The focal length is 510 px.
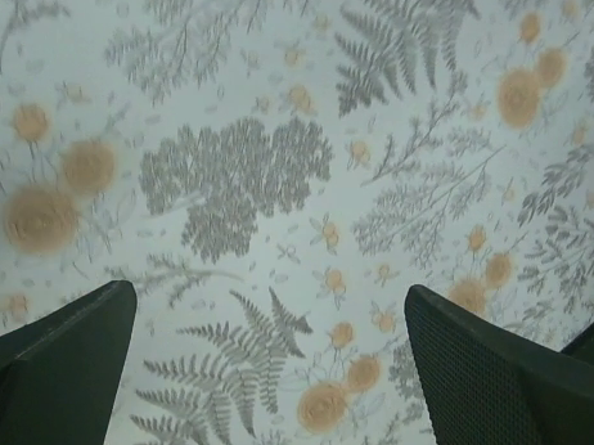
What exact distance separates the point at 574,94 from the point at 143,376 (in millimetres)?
414

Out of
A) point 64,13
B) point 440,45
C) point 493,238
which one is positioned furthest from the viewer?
point 493,238

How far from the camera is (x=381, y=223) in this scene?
0.378m

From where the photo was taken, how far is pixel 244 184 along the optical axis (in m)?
0.331

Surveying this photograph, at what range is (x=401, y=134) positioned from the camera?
37.6 cm

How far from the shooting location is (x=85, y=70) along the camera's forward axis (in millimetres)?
283

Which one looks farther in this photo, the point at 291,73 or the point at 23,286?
the point at 291,73

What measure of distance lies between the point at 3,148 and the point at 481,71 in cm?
33.9

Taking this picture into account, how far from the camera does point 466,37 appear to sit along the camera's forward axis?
388 millimetres

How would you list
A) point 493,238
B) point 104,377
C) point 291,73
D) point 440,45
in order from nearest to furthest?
1. point 104,377
2. point 291,73
3. point 440,45
4. point 493,238

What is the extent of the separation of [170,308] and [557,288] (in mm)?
350

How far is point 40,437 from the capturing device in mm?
89

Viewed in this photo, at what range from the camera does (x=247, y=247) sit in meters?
0.337

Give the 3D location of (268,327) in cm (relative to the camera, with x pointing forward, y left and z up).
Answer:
(35.1, 2.0, -7.3)

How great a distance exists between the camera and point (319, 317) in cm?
36.7

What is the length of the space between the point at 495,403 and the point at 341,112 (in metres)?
0.284

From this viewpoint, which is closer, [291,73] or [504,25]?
[291,73]

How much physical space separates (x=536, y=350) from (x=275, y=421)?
30.1 centimetres

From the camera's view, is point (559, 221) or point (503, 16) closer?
point (503, 16)

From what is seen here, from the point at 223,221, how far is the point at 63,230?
0.319ft

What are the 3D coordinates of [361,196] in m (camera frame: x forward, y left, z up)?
(0.369, -0.046, 0.019)

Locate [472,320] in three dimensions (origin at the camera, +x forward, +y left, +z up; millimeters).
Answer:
(110, -38, -21)

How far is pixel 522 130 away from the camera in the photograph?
423 millimetres
